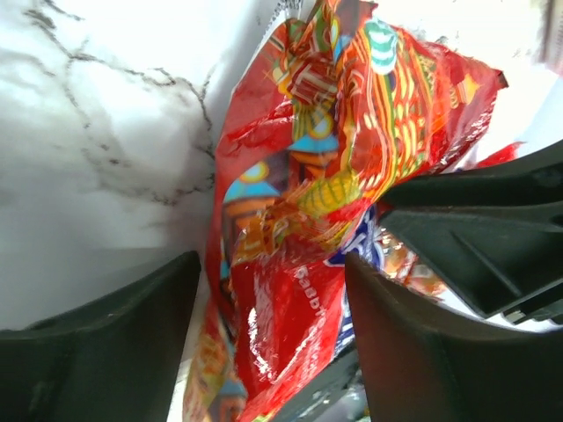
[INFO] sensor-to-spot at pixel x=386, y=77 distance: 11.0cm.
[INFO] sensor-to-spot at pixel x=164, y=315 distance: 10.7cm.
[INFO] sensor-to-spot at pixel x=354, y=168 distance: 10.4cm.
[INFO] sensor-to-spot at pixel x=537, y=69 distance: 50.9cm.
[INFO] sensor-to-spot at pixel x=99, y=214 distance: 11.0cm.
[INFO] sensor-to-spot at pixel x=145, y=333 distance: 9.3cm.
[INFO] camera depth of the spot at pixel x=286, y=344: 12.1cm.
